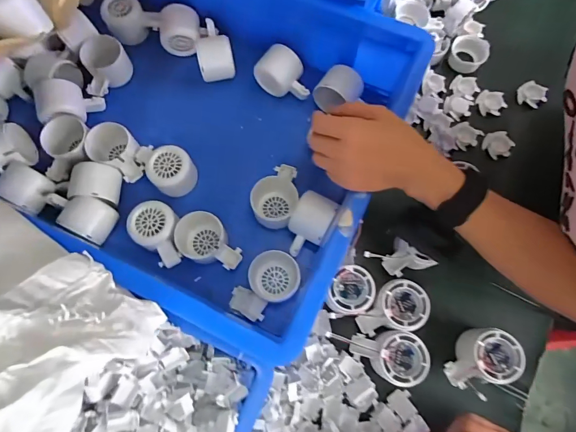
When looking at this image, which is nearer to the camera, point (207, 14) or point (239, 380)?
point (239, 380)

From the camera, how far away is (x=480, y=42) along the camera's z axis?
55.9cm

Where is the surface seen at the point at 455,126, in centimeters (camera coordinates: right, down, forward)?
(24.6, -13.1, 53.8)

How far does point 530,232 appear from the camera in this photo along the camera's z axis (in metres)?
0.342

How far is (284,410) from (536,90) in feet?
1.876

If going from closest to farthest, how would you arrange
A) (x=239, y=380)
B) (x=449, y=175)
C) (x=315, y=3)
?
1. (x=449, y=175)
2. (x=239, y=380)
3. (x=315, y=3)

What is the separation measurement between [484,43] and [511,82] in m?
0.073

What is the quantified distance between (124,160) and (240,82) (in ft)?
0.674

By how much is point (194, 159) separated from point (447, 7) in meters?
0.456

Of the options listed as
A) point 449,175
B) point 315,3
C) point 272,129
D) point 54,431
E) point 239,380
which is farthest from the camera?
point 272,129

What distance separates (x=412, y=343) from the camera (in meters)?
0.415

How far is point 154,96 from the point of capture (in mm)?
548

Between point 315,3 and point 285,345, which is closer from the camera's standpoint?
point 285,345

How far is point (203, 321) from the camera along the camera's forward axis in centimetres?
34.8

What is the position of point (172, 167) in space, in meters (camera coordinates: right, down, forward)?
(-0.149, -0.063, 0.470)

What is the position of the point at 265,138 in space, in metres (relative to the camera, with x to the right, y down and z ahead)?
(-0.033, -0.113, 0.534)

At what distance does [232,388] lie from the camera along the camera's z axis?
0.378m

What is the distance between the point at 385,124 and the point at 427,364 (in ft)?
0.878

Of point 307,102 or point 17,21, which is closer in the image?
point 17,21

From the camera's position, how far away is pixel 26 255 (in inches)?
13.06

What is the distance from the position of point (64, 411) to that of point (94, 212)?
27.4 centimetres

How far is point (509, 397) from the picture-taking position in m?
0.445

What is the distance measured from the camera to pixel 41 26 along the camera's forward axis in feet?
1.398
